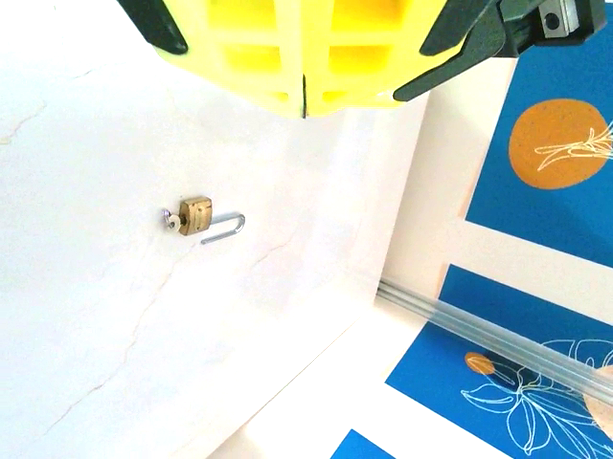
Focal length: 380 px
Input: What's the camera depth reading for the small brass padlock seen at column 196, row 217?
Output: 320 mm
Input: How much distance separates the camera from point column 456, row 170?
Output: 784 mm
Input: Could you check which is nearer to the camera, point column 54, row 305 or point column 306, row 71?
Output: point column 306, row 71
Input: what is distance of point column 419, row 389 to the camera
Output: 691 mm
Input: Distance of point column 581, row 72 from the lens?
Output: 628 mm
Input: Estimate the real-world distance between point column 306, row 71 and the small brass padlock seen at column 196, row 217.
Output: 269 mm
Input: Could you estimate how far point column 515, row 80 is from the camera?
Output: 682 mm
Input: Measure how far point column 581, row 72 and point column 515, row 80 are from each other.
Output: 98 mm
